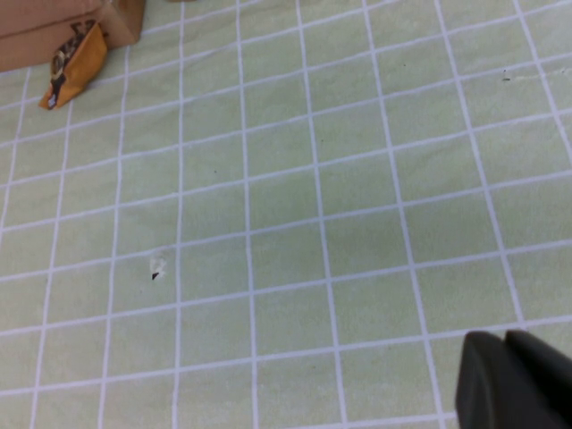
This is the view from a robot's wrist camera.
- How far is the spot at pixel (490, 306) located from the checked green mat near (286, 224) (centimetres)?
= 12.7
- What's the extra depth of the checked green mat near (286, 224) beyond the spot at pixel (478, 412) (centimetres)?
= 23.7
- How far from the camera would you say the spot at pixel (250, 101) is (centimetres)?
= 38.9
- What's the depth of the spot at pixel (478, 46) in this frame (centimetres)?
= 35.6
- How distant is the spot at pixel (250, 101) from the spot at pixel (559, 52) (centimetres)?
= 20.1
- Depth to the spot at pixel (559, 52), please. In centimetres, please.
= 33.8
